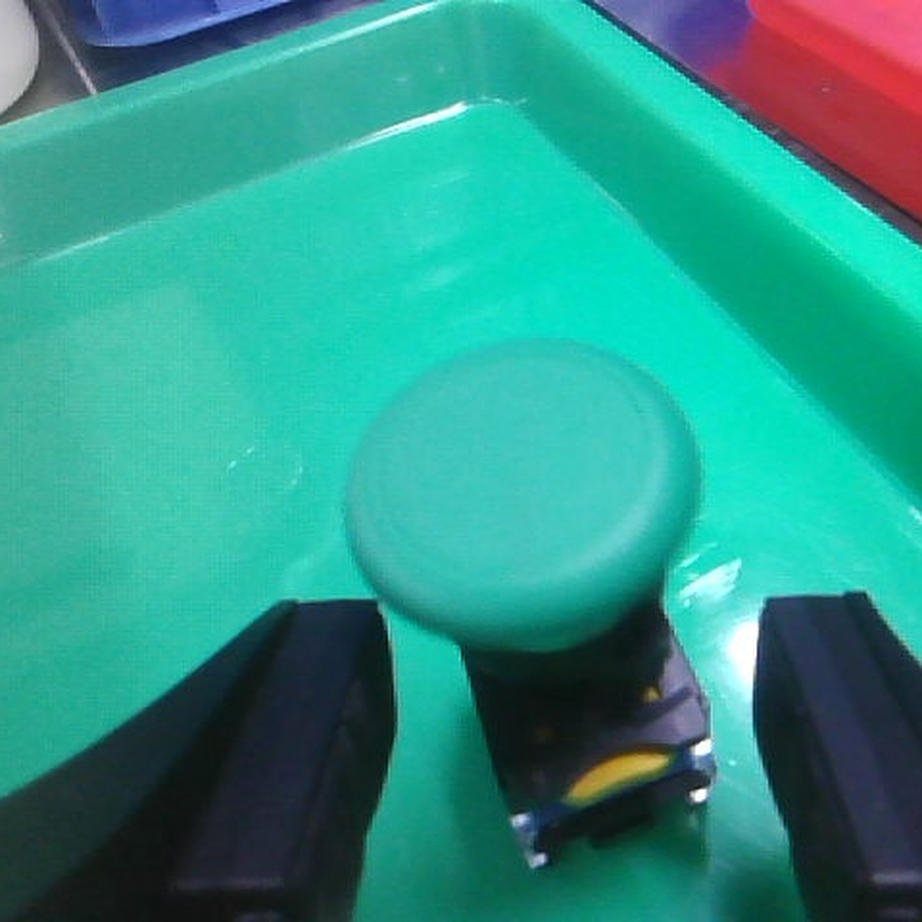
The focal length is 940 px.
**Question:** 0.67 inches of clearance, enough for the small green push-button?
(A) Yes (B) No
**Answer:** (B) No

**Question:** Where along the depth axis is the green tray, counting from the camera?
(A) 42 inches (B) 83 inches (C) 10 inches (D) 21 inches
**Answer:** (C) 10 inches

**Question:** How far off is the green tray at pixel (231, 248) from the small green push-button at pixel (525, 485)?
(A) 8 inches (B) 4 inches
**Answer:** (A) 8 inches

